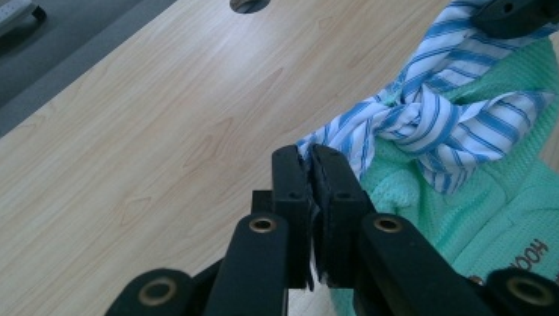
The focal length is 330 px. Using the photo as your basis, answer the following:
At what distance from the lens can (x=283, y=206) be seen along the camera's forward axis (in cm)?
7.7

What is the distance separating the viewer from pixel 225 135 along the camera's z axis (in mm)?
289

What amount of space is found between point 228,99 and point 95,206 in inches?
5.87

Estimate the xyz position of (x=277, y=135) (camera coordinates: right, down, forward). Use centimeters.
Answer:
(-0.2, -1.9, 28.2)

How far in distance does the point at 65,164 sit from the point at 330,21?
0.294 meters

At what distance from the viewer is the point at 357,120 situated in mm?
97

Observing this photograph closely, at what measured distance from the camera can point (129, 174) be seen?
0.283 metres

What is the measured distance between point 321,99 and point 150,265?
195 mm

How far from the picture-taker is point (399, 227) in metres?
0.069

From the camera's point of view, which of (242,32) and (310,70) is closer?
(310,70)

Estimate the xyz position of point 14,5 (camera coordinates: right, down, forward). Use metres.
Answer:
(-1.090, -0.627, 1.301)

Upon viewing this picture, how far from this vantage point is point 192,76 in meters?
0.330

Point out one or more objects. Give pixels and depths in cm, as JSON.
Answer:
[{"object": "blue-and-white striped cloth strip", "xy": [434, 115], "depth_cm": 9.8}]

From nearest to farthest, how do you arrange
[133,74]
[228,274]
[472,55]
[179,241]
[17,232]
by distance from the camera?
[228,274]
[472,55]
[179,241]
[17,232]
[133,74]

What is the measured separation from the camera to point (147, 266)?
9.50 inches

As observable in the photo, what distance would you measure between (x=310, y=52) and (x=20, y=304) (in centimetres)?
32.2

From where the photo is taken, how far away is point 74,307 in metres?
0.234

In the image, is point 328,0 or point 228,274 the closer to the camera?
point 228,274
